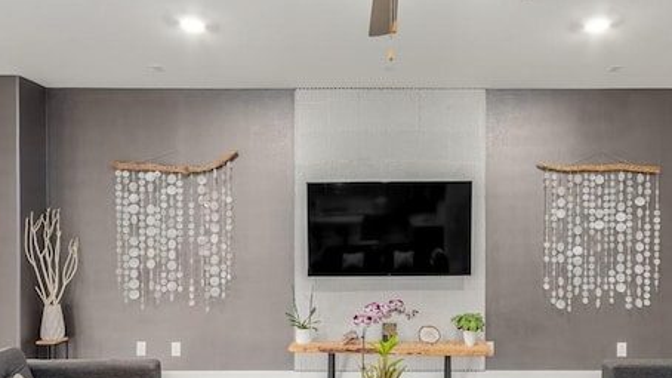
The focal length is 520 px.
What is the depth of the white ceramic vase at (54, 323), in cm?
426.2
